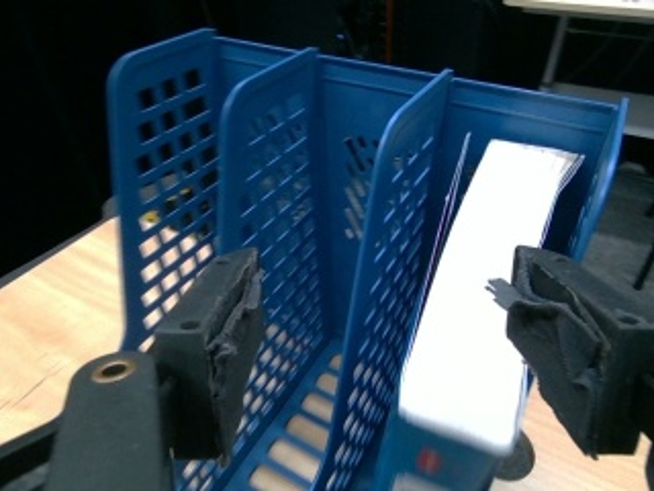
how far away is the spot at column 565, row 436 from the spot at column 646, row 228
(in centimetres) Answer: About 154.2 cm
how far away is the spot at column 244, row 23 from the spot at column 64, row 232
(in centimetres) Answer: About 88.3 cm
how far away is the spot at column 552, row 121 from the spot at column 608, row 154
(in centimetres) Answer: About 5.6 cm
For this image, determine the depth of the spot at column 244, row 23. (in centimetres) Answer: About 143.7 cm
